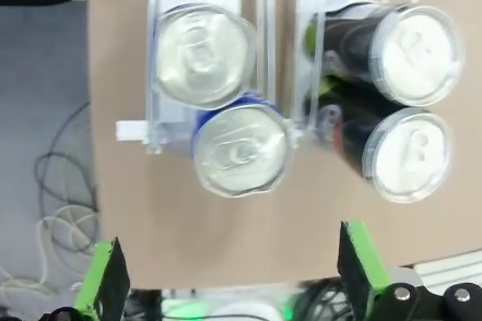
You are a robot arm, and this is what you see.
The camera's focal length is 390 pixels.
Q: Could a parallel gripper set to 9 cm close around the blue can seen at [242, 140]? Write 1 for yes and 0 for no.
A: 1
Q: Checking: how far is the blue can seen at [242, 140] from my camera right now, in centimeters? A rough figure will do. Digits only.
A: 20
